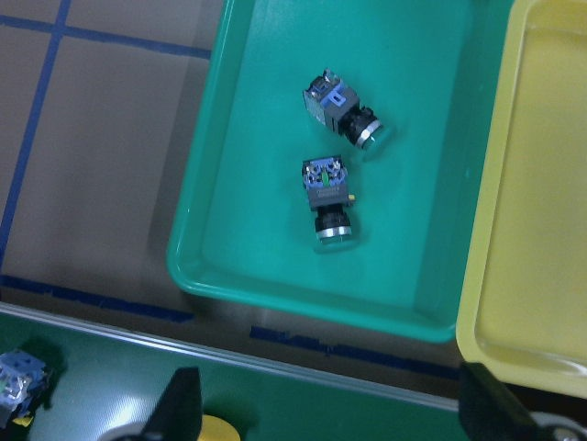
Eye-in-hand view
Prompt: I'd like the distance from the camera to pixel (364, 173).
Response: 14.7 inches

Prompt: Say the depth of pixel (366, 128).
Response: 13.3 inches

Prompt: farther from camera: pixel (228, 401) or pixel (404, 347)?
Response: pixel (404, 347)

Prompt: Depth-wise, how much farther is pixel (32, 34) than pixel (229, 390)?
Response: 4.1 inches

